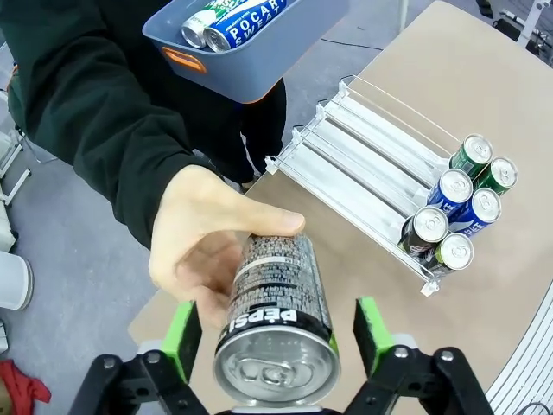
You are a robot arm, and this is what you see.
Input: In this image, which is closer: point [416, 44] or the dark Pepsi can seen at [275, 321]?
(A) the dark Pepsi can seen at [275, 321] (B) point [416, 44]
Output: A
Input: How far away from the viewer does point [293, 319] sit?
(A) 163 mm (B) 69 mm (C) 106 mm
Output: C
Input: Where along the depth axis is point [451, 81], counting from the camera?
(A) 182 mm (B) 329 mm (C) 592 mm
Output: C
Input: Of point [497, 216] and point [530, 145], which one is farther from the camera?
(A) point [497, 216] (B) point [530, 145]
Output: B
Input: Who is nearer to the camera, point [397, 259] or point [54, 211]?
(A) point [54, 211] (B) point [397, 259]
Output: B
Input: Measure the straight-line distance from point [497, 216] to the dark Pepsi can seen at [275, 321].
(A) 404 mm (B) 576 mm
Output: A
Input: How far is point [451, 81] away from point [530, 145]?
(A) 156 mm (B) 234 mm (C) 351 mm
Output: B
